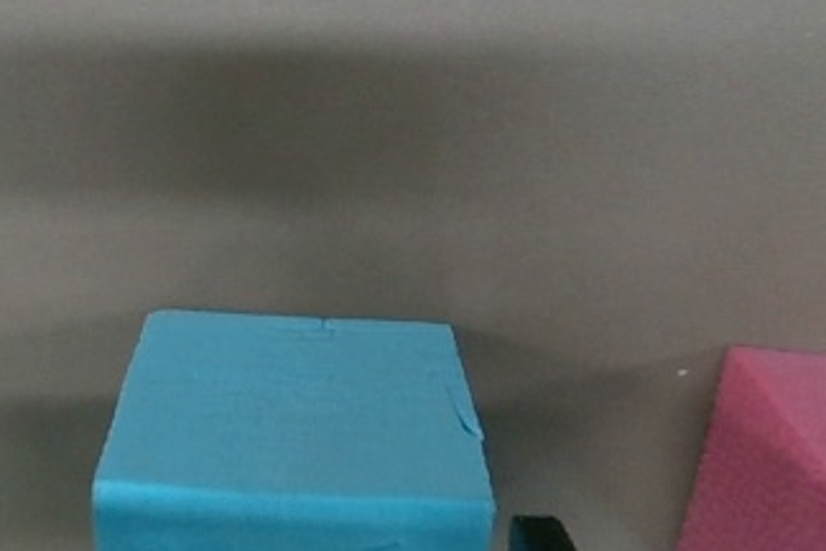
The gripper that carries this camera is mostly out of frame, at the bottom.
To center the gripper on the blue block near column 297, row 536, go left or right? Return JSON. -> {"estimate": "right"}
